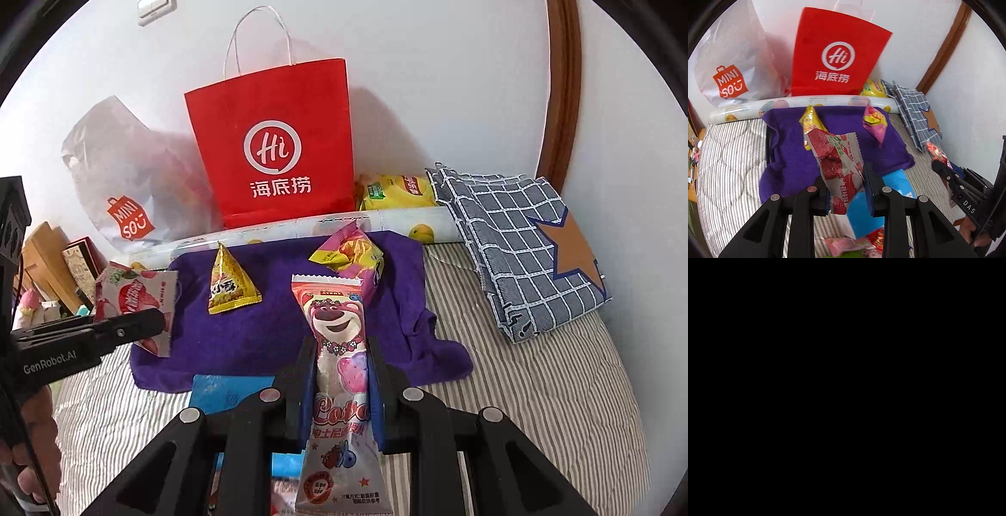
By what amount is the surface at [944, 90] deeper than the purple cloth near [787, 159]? 274 millimeters.
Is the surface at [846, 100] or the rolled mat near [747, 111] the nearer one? The rolled mat near [747, 111].
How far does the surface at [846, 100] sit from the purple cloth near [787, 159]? 220 millimeters.
